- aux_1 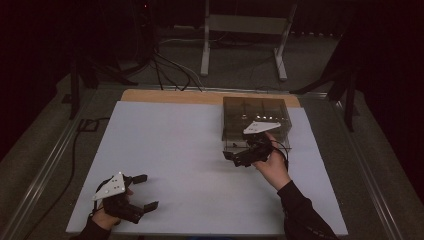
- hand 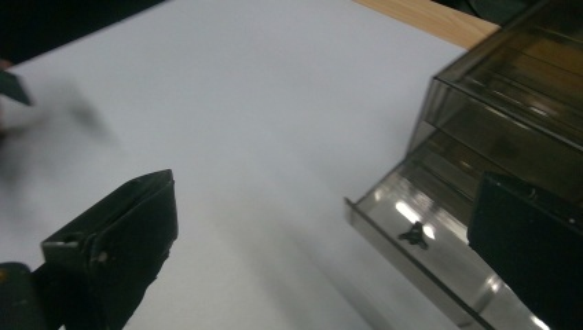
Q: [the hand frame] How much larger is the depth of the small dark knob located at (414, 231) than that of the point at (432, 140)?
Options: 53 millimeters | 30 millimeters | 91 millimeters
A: 30 millimeters
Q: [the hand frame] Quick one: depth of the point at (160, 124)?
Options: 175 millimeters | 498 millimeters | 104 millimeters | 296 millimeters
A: 296 millimeters
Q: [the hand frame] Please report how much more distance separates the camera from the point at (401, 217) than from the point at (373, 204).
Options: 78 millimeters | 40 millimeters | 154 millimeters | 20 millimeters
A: 40 millimeters
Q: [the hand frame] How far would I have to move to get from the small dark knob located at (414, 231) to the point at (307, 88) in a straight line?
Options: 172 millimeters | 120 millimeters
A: 172 millimeters
